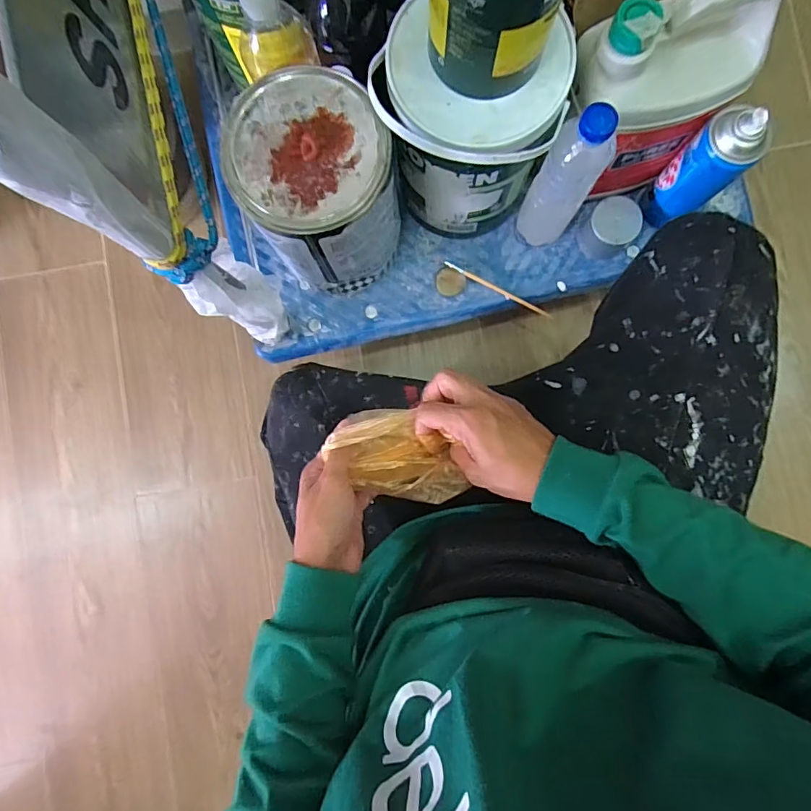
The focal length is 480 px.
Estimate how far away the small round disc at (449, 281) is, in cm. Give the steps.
Opposite edges: (445, 265), (445, 298)
Physical size across the line of sight ≈ 4.3 cm
Size in pixels = 298 − 265 = 33 px
Distance = focal length × physical size ÷ size in pixels = 480 × 4.3 ÷ 33 = 62.5 cm
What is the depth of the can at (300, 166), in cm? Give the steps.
Opposite edges: (318, 66), (320, 290)
Physical size across the line of sight ≈ 25.6 cm
Size in pixels = √((320 − 318)² + (290 − 66)²) = 224 px
Distance = focal length × physical size ÷ size in pixels = 480 × 25.6 ÷ 224 = 54.9 cm
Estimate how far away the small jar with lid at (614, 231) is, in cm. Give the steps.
Opposite edges: (578, 229), (643, 229)
Physical size across the line of sight ≈ 8.1 cm
Size in pixels = 643 − 578 = 65 px
Distance = focal length × physical size ÷ size in pixels = 480 × 8.1 ÷ 65 = 59.8 cm
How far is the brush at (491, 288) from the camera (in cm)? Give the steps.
Opposite edges: (443, 263), (549, 317)
Physical size across the line of sight ≈ 15.7 cm
Size in pixels = √((549 − 443)² + (317 − 263)²) = 119 px
Distance = focal length × physical size ÷ size in pixels = 480 × 15.7 ÷ 119 = 63.3 cm
